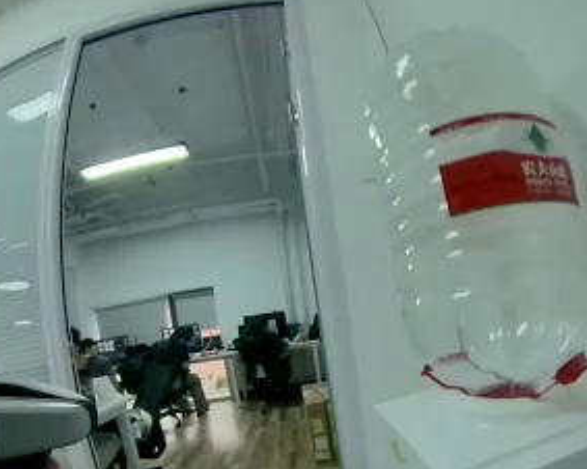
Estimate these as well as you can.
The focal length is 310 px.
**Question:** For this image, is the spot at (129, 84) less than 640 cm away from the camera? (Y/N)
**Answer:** Y.

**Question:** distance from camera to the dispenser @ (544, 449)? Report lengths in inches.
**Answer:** 7.0 in.

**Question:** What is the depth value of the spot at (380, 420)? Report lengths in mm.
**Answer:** 365 mm.

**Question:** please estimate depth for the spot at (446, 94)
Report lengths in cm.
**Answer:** 32.0 cm.

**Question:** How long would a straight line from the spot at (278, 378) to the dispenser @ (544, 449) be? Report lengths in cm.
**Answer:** 371.1 cm.

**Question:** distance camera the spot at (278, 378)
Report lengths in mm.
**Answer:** 3528 mm.

